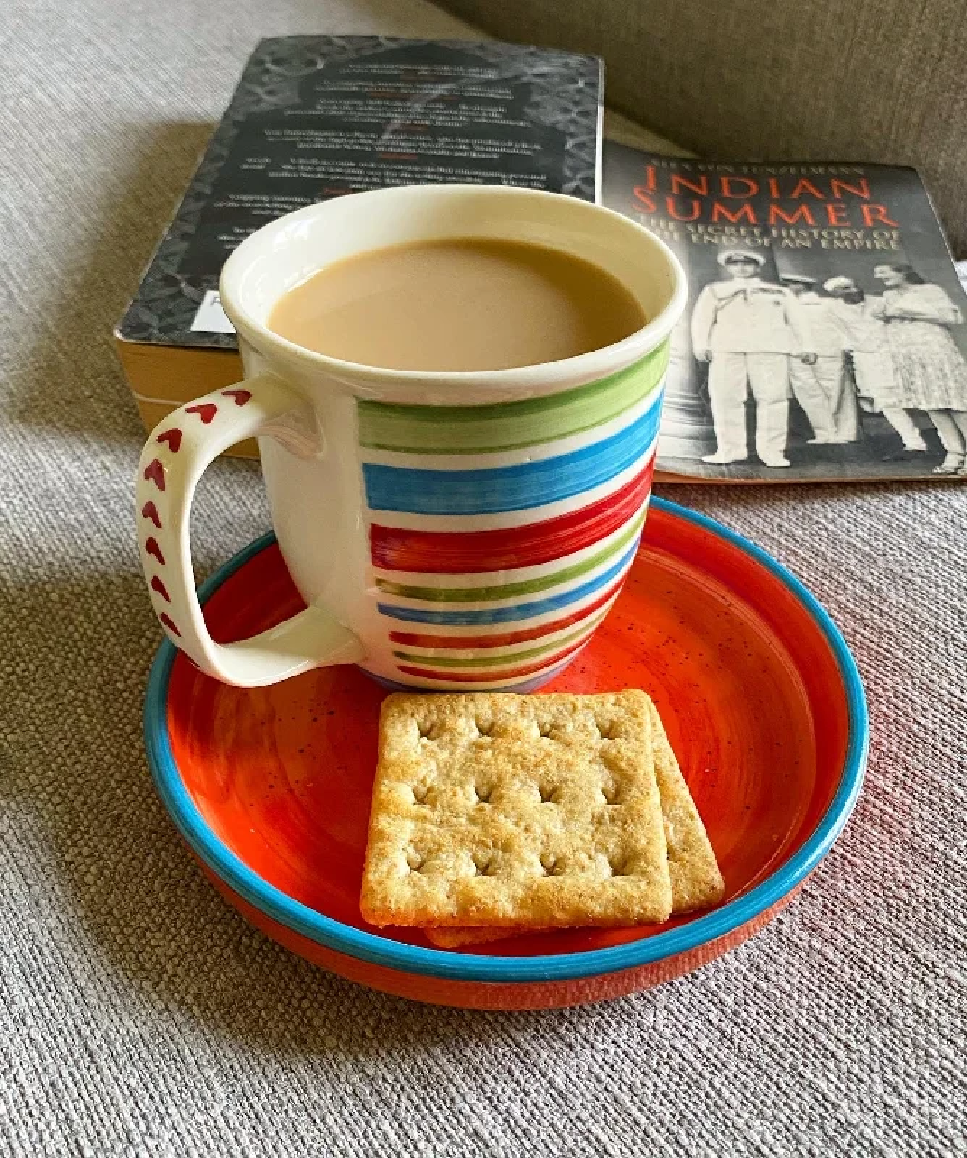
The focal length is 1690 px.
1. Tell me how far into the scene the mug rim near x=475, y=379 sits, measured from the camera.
31.0 centimetres.
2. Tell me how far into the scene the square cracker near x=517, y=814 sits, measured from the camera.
33.4 centimetres.
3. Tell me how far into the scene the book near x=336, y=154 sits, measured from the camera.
53.8 centimetres.
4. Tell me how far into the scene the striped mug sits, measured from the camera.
32.4 centimetres.
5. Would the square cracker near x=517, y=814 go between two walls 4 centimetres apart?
No.
